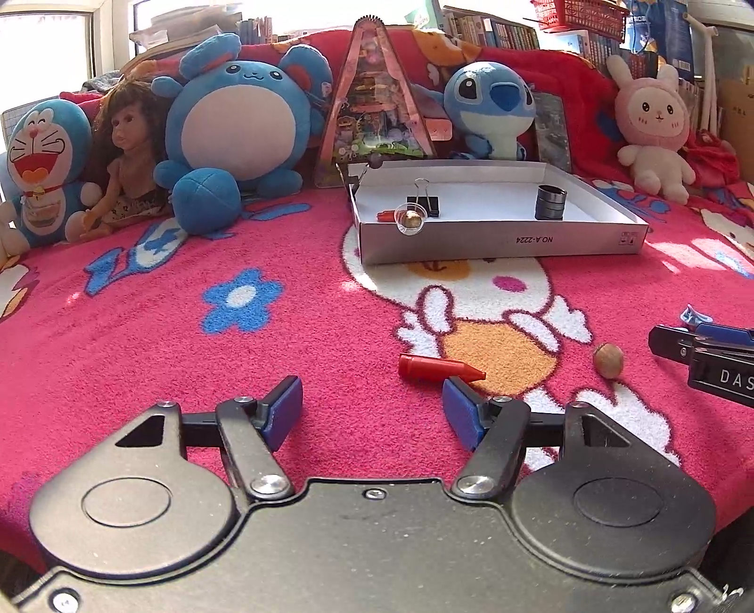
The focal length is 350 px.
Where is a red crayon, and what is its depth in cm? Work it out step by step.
Location: (436, 368)
Edge pixels: (398, 364), (485, 376)
Span in the image = sqrt((485 - 398)^2 + (376 - 364)^2) = 88 px
Real span ≈ 4.5 cm
Depth = focal length * real span / span in the image = 350 * 4.5 / 88 = 17.9 cm
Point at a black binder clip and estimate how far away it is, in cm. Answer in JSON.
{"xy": [427, 203], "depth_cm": 35.4}
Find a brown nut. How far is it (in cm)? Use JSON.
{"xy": [608, 360], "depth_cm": 16.3}
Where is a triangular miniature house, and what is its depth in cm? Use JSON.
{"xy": [377, 103], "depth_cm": 43.3}
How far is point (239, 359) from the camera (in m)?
0.193
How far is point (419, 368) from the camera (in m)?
0.173
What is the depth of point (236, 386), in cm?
17.5
